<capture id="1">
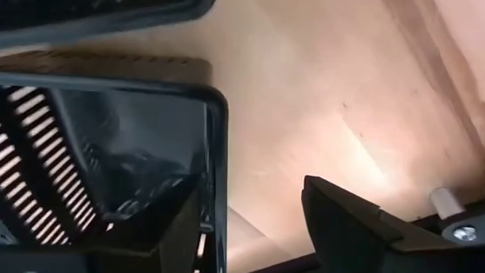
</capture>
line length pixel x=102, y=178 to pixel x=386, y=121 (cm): 16.8
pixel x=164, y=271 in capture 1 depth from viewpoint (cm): 6.1
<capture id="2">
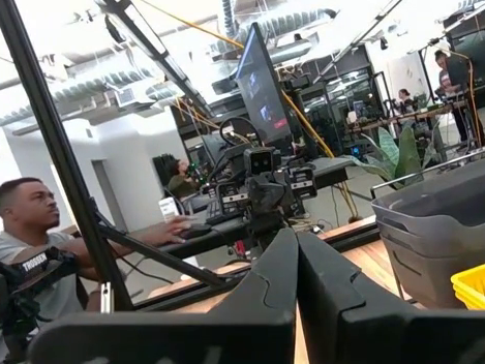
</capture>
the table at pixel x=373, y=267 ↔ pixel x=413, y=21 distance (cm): 556.4
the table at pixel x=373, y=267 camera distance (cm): 62.5
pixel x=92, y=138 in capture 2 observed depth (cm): 529.8
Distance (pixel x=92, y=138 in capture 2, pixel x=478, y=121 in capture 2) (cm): 548.9
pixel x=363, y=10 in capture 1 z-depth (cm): 10.9
